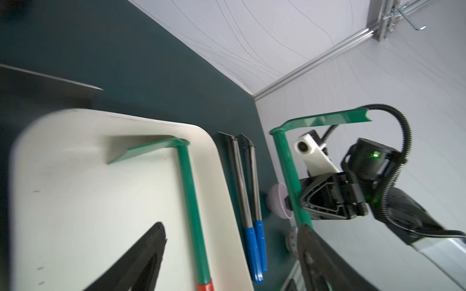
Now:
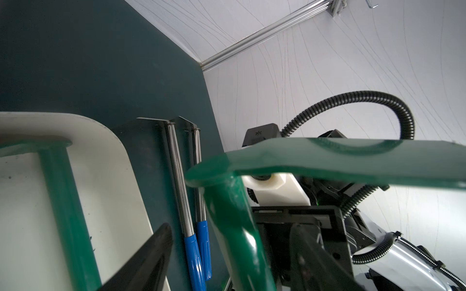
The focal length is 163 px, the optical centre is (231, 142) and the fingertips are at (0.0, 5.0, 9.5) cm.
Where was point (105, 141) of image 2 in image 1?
[206, 143]
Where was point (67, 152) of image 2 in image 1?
[188, 149]
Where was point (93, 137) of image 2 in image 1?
[201, 140]
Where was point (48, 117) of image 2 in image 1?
[179, 126]
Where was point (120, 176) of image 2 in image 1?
[213, 169]
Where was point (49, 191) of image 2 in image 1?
[181, 170]
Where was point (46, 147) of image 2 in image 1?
[180, 144]
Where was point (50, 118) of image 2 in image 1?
[180, 126]
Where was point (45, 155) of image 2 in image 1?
[180, 148]
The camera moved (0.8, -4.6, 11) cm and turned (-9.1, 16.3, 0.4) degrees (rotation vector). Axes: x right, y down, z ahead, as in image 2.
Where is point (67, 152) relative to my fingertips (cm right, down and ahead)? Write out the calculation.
In image 1: (188, 149)
Lens distortion: small
With the camera's turn undone = (188, 149) rotated by (9.1, -16.3, -0.4) degrees = (132, 123)
Disparity in x = 132 - 67 = 65 px
Pixels from centre = 132 - 231 = -99 px
Depth = (focal length × move right - pixels from centre × move ahead) / disparity = (163 × 0.8 - (-99) × 11) / 65 = (130.4 - (-1089)) / 65 = 1219.4 / 65 = 18.8 cm
Right of the camera = (x - centre x) × depth / focal length = (67 - 231) × 18.8 / 163 = -18.9 cm
Down from the camera = (y - centre y) × depth / focal length = (152 - 142) × 18.8 / 163 = 1.2 cm
Offset = (right, down, depth) - fingertips = (-18.9, 1.2, 18.8) - (0.0, 5.0, 9.5) = (-18.9, -3.8, 9.3) cm
Between the fingers? no
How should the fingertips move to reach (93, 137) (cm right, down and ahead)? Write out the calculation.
In image 1: (201, 140)
Lens distortion: small
With the camera's turn undone = (201, 140) rotated by (9.1, -16.3, -0.4) degrees = (148, 113)
Disparity in x = 148 - 93 = 55 px
Pixels from centre = 148 - 231 = -83 px
Depth = (focal length × move right - pixels from centre × move ahead) / disparity = (163 × 0.8 - (-83) × 11) / 55 = (130.4 - (-913)) / 55 = 1043.4 / 55 = 19.0 cm
Right of the camera = (x - centre x) × depth / focal length = (93 - 231) × 19.0 / 163 = -16.1 cm
Down from the camera = (y - centre y) × depth / focal length = (137 - 142) × 19.0 / 163 = -0.6 cm
Offset = (right, down, depth) - fingertips = (-16.1, -0.6, 19.0) - (0.0, 5.0, 9.5) = (-16.1, -5.6, 9.5) cm
Between the fingers? no
